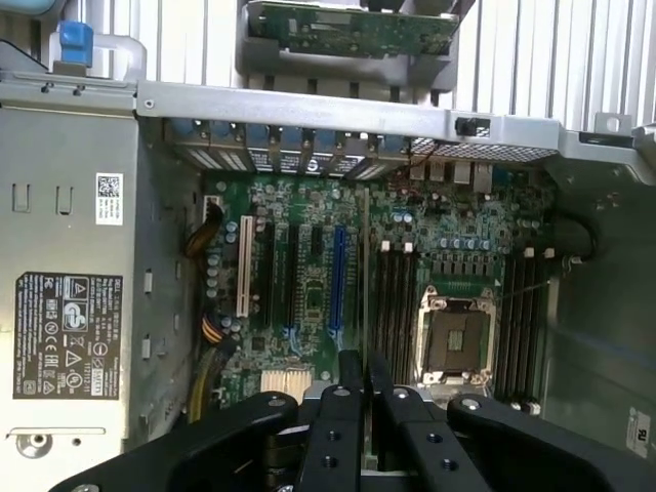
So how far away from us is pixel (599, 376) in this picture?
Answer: 0.325 meters
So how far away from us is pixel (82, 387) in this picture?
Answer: 0.205 meters
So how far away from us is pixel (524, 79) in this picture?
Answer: 0.398 meters
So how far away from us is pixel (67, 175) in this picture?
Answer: 0.198 meters
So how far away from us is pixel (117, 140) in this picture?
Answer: 0.200 meters
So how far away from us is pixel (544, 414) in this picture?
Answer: 0.386 meters
